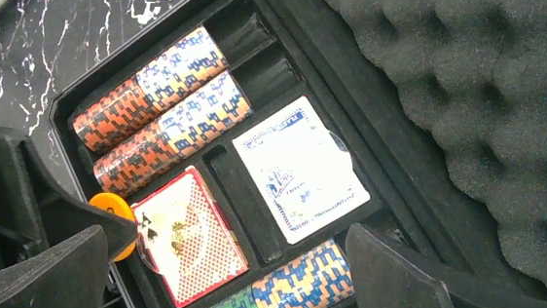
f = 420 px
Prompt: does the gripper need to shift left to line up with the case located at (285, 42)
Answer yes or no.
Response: No.

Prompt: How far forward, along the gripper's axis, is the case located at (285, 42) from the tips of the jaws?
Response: Around 19.4 centimetres.

